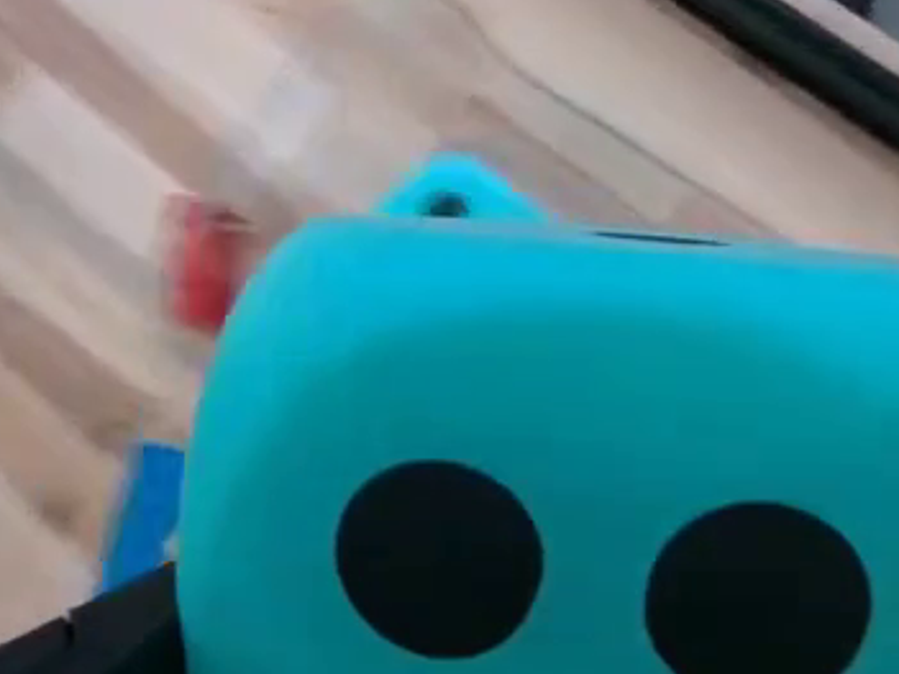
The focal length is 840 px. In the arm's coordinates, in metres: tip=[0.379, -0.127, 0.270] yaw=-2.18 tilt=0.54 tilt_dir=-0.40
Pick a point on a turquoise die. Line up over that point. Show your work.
Turquoise die: at (623, 385)
Spot straight below the gripper: (594, 553)
Error right in the image ≈ 0.003 m
Error up in the image ≈ 0.013 m
Image right, in the arm's axes = (cos(yaw), sin(yaw)) = (cos(-2.18), sin(-2.18)) = (-0.572, -0.820)
Image up, in the arm's axes = (-sin(yaw), cos(yaw)) = (0.820, -0.572)
Move = error right × image right + error up × image up = 0.003 × (-0.572, -0.820) + 0.013 × (0.820, -0.572) = (0.009, -0.010) m
Target = tip + move = (0.379, -0.127) + (0.009, -0.010) = (0.388, -0.137) m
Distance to move = √(0.009² + (-0.010)²) = 0.013 m
Lined up before the move (within 0.02 m)? 0.013 < 0.02, so yes
